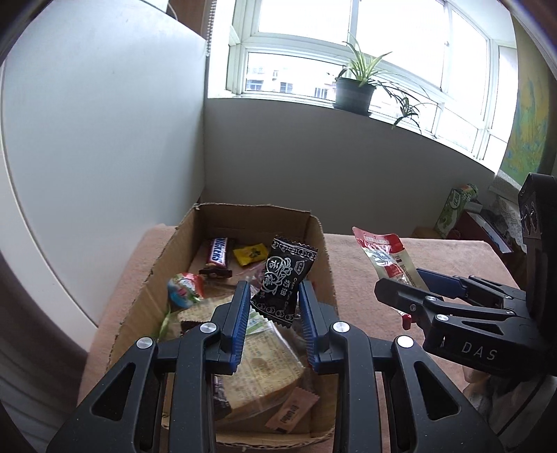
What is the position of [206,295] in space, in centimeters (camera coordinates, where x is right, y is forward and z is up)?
(-7.8, 22.8, -7.3)

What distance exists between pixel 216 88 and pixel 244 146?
0.260m

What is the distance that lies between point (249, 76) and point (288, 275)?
1.447 meters

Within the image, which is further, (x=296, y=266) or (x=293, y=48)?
(x=293, y=48)

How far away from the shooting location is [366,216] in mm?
840

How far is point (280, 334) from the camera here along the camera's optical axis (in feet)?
0.533

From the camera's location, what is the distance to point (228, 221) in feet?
0.947

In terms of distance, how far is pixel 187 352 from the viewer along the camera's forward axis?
0.061 m

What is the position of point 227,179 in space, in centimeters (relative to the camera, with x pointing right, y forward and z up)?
(-16.3, 72.0, 18.1)

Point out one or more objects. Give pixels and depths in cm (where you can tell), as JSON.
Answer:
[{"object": "potted plant", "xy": [354, 86], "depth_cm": 54.4}, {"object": "yellow candy", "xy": [249, 253], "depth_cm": 27.4}, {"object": "green carton", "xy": [452, 209], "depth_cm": 76.7}, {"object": "small black candy packet", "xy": [285, 278], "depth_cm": 10.7}, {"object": "open cardboard box", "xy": [315, 240], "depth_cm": 25.7}, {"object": "white cabinet wall", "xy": [98, 146]}]

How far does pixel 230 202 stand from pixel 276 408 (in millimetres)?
710

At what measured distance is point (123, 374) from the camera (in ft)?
0.150

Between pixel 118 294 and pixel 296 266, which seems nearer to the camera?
pixel 296 266

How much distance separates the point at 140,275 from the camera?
0.780 feet

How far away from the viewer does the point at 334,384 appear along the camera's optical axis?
0.396ft

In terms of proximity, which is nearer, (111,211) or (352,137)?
(111,211)

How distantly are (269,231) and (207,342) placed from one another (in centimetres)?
23.0

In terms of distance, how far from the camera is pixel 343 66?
3.475 ft
